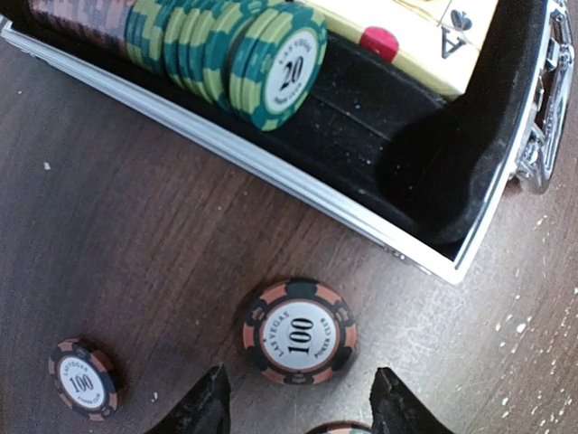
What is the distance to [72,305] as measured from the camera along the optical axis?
106 mm

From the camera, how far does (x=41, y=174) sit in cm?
10.5

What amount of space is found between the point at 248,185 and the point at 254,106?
37 millimetres

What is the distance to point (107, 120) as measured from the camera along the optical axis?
0.105 m

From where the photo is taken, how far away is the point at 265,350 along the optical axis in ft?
0.335

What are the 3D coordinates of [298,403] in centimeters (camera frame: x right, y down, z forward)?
(0.1, 7.1, 10.8)

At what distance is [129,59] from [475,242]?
11.8 cm

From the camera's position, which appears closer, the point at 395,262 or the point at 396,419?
the point at 396,419

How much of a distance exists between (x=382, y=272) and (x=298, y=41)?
0.082 m

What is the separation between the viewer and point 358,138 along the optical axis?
10.3cm

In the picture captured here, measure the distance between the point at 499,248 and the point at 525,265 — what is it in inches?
0.73

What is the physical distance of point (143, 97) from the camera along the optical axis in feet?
0.242

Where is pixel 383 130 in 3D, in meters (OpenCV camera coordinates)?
(0.031, -0.034, 0.102)

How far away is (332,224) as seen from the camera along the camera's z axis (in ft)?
0.353

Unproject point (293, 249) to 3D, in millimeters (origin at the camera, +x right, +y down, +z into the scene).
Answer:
(-1, 8, 108)

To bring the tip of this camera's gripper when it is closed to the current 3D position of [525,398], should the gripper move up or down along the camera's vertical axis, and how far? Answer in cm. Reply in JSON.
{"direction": "down", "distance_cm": 3.7}

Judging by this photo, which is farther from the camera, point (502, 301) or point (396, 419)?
point (502, 301)

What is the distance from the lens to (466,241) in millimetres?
76

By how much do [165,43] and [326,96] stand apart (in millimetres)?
57

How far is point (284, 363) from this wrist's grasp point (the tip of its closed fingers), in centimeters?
1.1

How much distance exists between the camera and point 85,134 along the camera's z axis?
10.5cm

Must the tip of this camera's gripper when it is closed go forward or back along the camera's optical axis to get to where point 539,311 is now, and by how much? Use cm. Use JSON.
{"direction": "forward", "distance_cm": 1.7}

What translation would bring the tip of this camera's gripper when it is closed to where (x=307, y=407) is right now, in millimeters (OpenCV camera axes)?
(3, 20, 15)

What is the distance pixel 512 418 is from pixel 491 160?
14.0 centimetres

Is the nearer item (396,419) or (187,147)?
(396,419)
